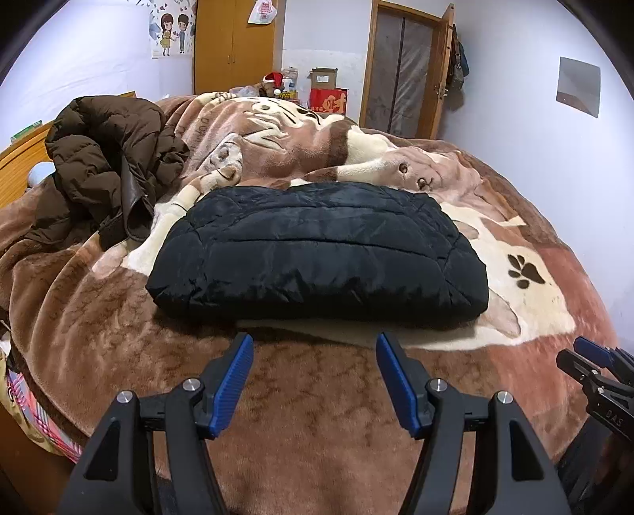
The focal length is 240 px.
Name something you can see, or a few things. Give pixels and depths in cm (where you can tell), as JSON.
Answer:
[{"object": "black quilted jacket", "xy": [317, 252], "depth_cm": 28.0}, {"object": "crumpled brown puffer jacket", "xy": [106, 163]}]

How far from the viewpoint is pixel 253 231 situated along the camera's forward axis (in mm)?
304

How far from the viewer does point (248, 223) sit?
316mm

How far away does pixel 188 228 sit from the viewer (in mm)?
336

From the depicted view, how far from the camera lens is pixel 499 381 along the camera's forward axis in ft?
0.807

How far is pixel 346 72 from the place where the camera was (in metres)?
1.961

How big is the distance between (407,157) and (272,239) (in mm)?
547

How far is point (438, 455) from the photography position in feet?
0.147

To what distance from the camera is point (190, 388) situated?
70 mm

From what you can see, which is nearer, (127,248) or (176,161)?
(127,248)

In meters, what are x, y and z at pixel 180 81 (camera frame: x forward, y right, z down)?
(1.421, -1.170, -1.689)

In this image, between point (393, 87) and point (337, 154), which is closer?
point (337, 154)

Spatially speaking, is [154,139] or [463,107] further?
[463,107]

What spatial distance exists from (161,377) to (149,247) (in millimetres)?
278

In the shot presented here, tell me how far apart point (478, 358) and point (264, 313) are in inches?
12.31

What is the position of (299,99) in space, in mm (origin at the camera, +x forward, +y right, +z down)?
(2176, -144, -1883)

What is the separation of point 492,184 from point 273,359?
960 millimetres

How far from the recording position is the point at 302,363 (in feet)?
0.913
